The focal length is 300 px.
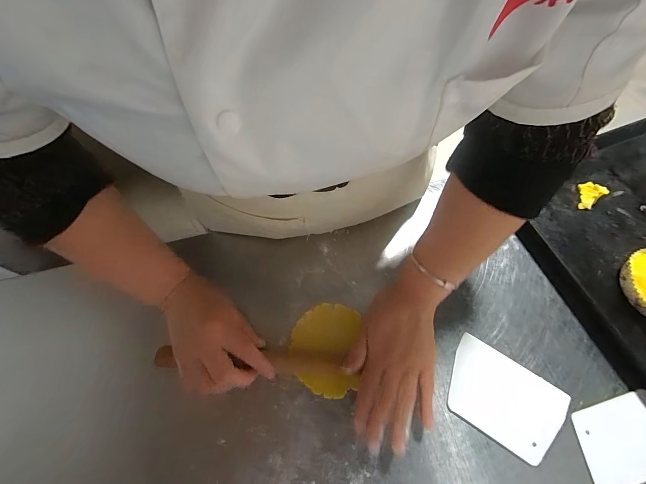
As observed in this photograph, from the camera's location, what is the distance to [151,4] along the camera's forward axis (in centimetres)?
12.8

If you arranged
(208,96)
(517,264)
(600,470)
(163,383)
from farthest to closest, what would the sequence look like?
(163,383) → (517,264) → (600,470) → (208,96)

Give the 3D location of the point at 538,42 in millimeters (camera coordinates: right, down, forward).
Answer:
(115, -106, 162)

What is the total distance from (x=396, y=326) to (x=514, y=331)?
0.182m

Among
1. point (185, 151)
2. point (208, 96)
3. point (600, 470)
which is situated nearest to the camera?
point (208, 96)

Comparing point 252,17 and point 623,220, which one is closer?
point 252,17

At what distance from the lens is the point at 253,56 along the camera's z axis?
144 millimetres

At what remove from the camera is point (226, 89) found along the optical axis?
0.152 m

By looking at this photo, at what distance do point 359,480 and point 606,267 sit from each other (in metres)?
0.453

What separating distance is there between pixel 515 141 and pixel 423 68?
0.156 meters

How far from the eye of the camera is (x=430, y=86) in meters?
0.170

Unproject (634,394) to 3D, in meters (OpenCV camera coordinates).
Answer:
(0.377, 0.185, 0.368)

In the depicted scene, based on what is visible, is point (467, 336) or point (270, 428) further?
point (467, 336)

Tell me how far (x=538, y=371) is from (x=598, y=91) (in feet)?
1.066

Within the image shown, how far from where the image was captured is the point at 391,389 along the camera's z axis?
1.078 ft

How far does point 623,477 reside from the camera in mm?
326

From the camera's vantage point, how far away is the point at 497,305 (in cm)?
41.9

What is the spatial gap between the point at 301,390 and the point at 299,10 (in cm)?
36.3

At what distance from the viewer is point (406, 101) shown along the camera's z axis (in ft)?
0.577

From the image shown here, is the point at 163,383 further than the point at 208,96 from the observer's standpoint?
Yes

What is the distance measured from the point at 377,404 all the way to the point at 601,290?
35.5cm

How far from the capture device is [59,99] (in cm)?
16.2

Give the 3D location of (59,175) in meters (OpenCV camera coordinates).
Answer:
(-0.236, -0.060, 0.274)
